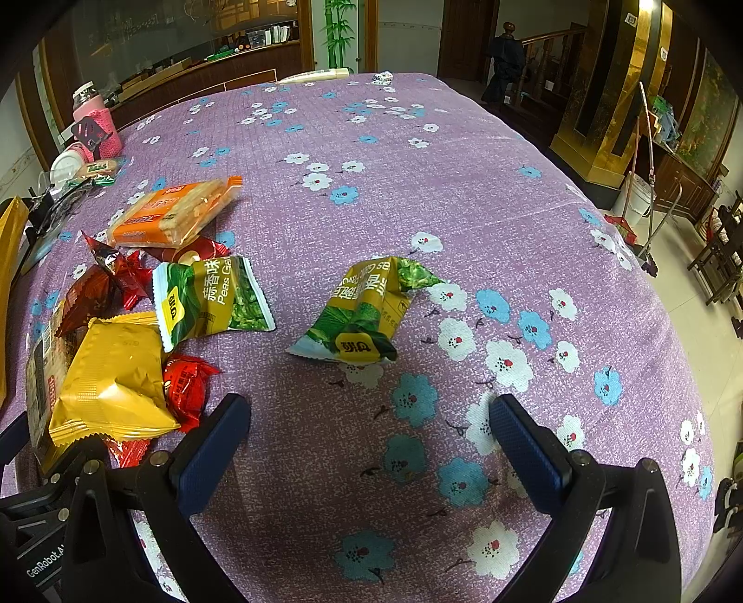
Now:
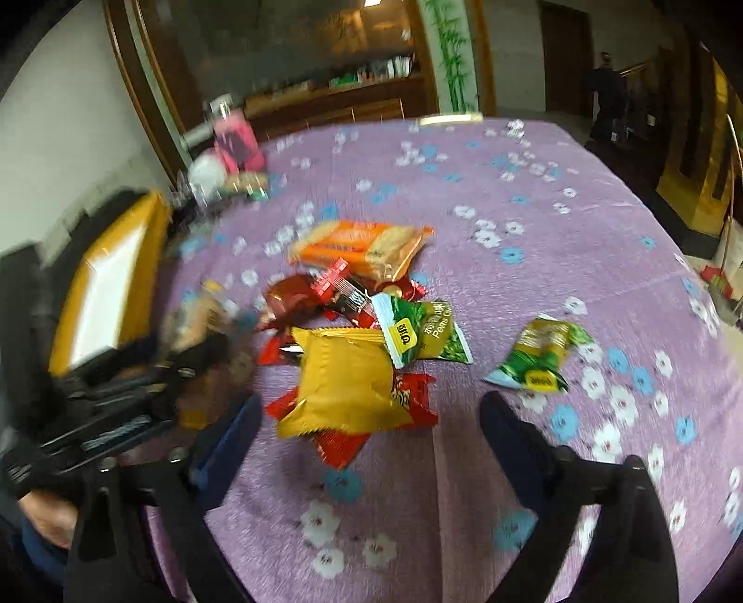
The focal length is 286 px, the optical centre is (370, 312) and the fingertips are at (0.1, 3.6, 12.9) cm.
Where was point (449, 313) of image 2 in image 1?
[233, 271]
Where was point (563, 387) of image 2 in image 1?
[387, 351]
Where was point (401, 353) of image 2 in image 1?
[170, 331]
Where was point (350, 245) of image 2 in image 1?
[152, 214]
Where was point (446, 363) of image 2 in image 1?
[243, 335]
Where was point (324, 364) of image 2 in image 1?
[85, 355]
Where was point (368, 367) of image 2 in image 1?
[125, 354]
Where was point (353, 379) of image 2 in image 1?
[103, 371]
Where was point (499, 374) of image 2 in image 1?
[308, 342]
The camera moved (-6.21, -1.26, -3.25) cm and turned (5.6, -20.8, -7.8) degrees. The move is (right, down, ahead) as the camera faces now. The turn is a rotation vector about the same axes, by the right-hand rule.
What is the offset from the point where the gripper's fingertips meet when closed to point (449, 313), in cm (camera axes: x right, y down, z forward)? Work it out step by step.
In image 1: (233, 271)
Lens distortion: too large to triangulate
Depth by eye ~ 16.7 cm
Right of the camera = (x - centre x) * depth / focal length = (449 - 370) * 16.7 / 286 = 4.6 cm
Down from the camera = (y - centre y) * depth / focal length = (313 - 312) * 16.7 / 286 = 0.1 cm
Offset = (right, down, depth) - fingertips = (4.6, 0.1, 16.7) - (0.1, 3.6, 12.9) = (4.5, -3.5, 3.8) cm
If I closed now, would that point be between the fingertips? no
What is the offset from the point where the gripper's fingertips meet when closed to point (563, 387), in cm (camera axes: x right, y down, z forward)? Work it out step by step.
In image 1: (387, 351)
Lens distortion: too large to triangulate
Depth by eye ~ 11.8 cm
Right of the camera ~ 9.8 cm
Down from the camera ~ 3.8 cm
Offset = (right, down, depth) - fingertips = (9.8, 3.8, 11.8) - (0.1, 3.6, 12.9) = (9.7, 0.2, -1.1) cm
If I closed now, would that point be between the fingertips? no
